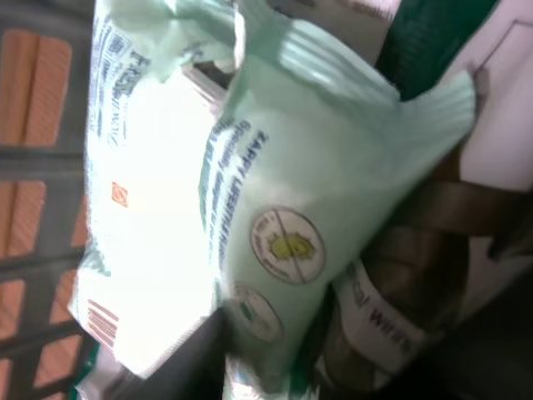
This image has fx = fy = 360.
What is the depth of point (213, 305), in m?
0.09
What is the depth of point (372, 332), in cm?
7.0
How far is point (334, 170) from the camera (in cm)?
7.0
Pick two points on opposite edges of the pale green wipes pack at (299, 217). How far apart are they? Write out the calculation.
Physical span ~ 7.4 cm
Edge pixels: (247, 364), (357, 55)
Span in the image = sqrt((357 - 247)**2 + (364 - 55)**2) = 328 px
